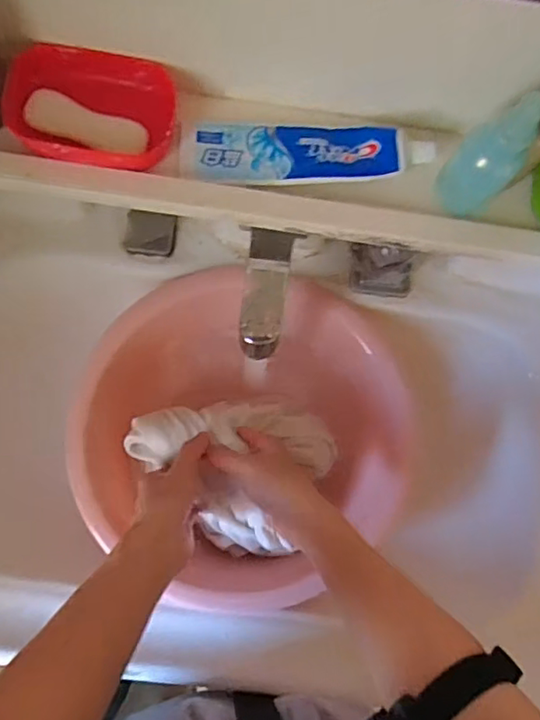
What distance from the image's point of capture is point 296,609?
1.807ft

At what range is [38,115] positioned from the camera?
1.379ft

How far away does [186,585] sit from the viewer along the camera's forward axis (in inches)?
22.03

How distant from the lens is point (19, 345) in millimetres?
604

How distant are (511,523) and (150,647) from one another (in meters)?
0.376

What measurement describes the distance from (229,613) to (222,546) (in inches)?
2.46

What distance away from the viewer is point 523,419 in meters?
0.590

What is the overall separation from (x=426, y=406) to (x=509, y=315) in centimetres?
12.4

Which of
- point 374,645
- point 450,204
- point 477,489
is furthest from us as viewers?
point 477,489

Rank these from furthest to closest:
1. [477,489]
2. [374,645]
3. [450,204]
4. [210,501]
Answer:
[477,489]
[210,501]
[450,204]
[374,645]

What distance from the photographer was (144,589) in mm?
399

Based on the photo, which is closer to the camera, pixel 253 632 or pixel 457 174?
pixel 457 174

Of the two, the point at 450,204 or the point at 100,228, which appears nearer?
the point at 450,204

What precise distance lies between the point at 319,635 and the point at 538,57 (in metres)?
0.501

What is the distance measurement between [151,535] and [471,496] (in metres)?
0.355

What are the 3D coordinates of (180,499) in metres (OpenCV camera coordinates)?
(-0.071, 0.111, 0.455)

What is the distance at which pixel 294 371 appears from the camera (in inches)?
25.71

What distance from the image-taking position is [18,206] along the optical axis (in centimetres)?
58.0

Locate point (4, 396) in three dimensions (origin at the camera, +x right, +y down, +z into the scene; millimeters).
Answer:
(-277, 39, 598)

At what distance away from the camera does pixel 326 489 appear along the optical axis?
0.649 metres

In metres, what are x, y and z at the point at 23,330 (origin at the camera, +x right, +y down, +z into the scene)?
(-0.259, -0.031, 0.604)

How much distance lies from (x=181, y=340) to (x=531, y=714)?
44.7 cm

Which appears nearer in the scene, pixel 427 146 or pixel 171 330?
pixel 427 146
